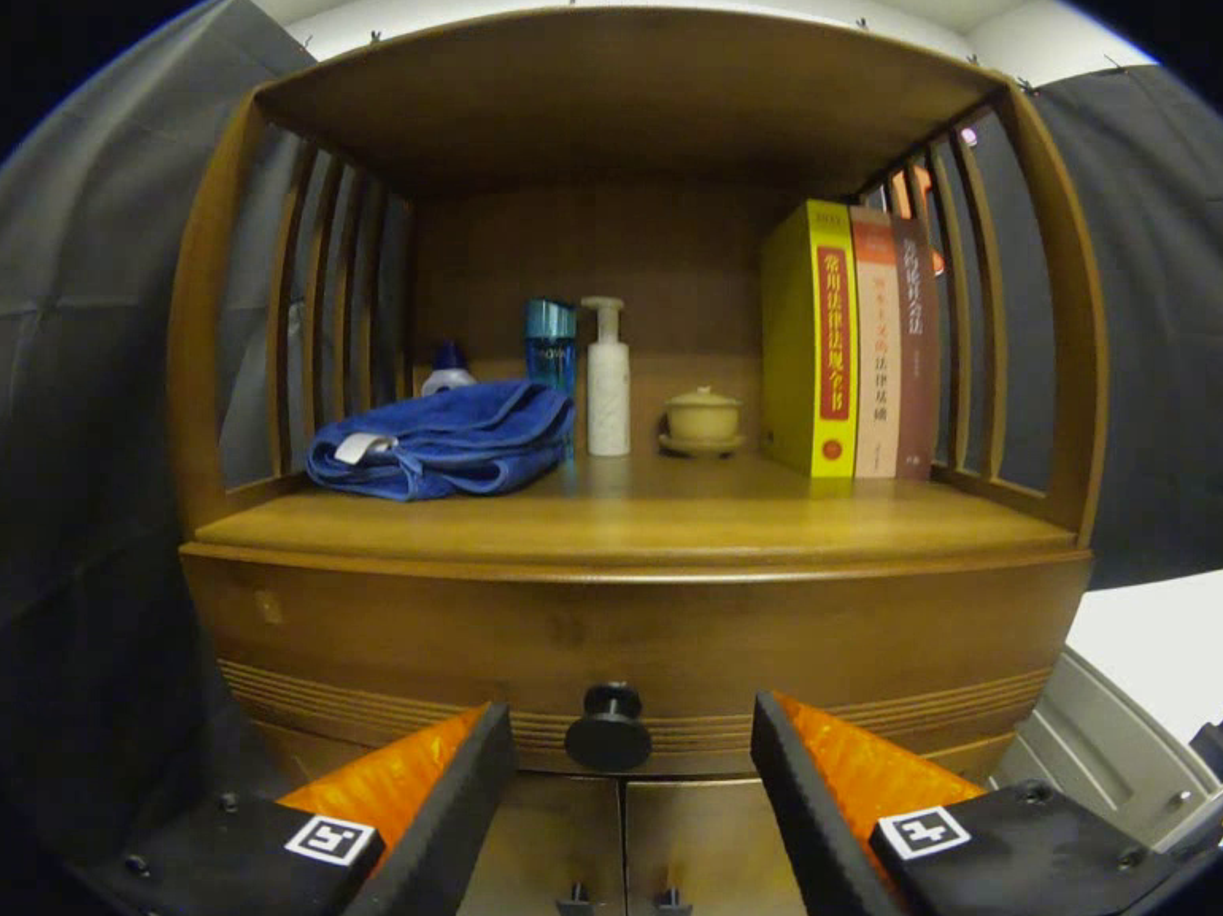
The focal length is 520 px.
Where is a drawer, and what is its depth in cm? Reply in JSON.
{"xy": [637, 645], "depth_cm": 24.8}
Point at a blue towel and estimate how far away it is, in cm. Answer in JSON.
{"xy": [443, 442], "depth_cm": 34.8}
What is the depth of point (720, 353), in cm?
59.2
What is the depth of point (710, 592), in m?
0.239
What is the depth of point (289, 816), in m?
0.065
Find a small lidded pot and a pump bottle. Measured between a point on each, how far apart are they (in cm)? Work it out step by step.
Small lidded pot: at (702, 421), depth ≈ 53.1 cm
Pump bottle: at (607, 378), depth ≈ 55.6 cm
Offset in the image plane ≈ 11.7 cm
Depth offset = 55.6 - 53.1 = 2.5 cm
Distance = sqrt(offset in the image plane^2 + depth offset^2) = sqrt(11.7^2 + 2.5^2) = 12.0 cm
